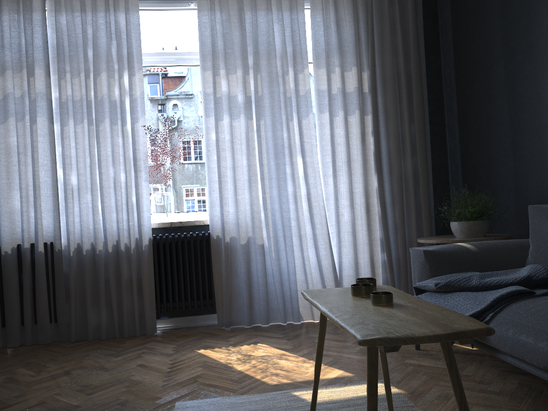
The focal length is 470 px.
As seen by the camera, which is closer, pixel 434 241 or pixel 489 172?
pixel 434 241

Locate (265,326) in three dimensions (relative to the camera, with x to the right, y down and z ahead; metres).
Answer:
(-0.07, 0.86, 3.61)

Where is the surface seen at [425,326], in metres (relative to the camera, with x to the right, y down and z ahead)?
(0.34, 0.26, 1.08)

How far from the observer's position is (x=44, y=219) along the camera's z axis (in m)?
3.51

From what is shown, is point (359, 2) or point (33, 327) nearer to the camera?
point (33, 327)

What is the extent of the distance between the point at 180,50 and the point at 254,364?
8.83 feet

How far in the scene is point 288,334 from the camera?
10.8 feet

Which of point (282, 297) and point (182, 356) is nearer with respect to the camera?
point (182, 356)

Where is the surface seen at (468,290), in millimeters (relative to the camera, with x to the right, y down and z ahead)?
(920, 365, 2244)

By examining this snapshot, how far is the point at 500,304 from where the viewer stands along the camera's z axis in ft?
6.49

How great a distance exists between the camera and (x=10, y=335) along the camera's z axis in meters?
3.42

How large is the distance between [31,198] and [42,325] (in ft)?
3.06

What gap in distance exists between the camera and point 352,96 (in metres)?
3.77

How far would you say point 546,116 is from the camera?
113 inches

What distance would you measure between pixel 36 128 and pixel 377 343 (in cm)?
328

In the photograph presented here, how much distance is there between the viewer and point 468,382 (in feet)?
7.20

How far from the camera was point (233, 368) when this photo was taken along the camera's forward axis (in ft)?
8.60

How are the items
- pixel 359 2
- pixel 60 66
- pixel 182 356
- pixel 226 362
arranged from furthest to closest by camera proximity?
pixel 359 2
pixel 60 66
pixel 182 356
pixel 226 362

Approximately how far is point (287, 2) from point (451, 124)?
66.4 inches

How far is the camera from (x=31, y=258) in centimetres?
348

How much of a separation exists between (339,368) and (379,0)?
9.58ft

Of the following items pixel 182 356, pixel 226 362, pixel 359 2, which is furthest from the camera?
pixel 359 2

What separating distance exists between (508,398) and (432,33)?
315cm
